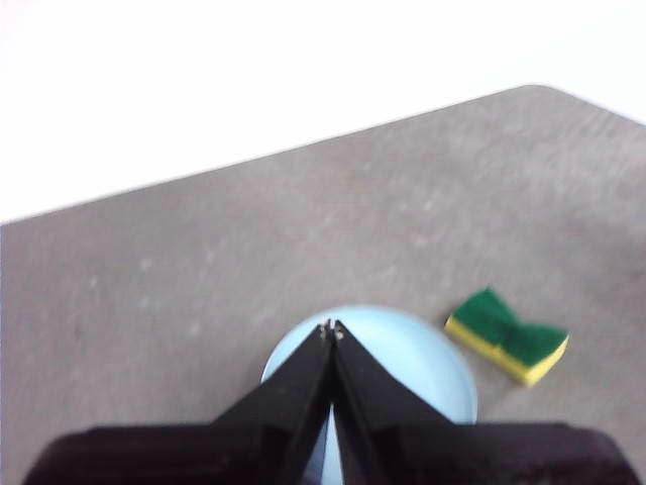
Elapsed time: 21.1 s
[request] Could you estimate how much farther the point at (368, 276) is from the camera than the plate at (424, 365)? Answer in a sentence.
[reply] In this image, the point at (368, 276) is behind the plate at (424, 365) by roughly 4.6 in.
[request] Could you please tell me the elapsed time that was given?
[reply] 21.1 seconds
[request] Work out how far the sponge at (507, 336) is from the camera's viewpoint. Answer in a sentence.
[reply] The sponge at (507, 336) lies at roughly 18.8 in from the camera.
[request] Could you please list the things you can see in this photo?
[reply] I can see a light blue plate, a green and yellow sponge, a grey-brown surface and the dark gripper.
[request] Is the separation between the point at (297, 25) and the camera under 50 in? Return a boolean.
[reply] True
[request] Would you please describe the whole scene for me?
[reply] A pale blue round plate rests on a mottled grey-brown surface, with a green and yellow sponge to its right. The dark fingers of a gripper reach in from the bottom and partly cover the plate. The background beyond the surface is bright white.
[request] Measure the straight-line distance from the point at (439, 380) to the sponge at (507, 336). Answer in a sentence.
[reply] The actual distance between the point at (439, 380) and the sponge at (507, 336) is close to 3.4 in.
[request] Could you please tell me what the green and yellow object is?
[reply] It appears to be a sponge with a green top layer.
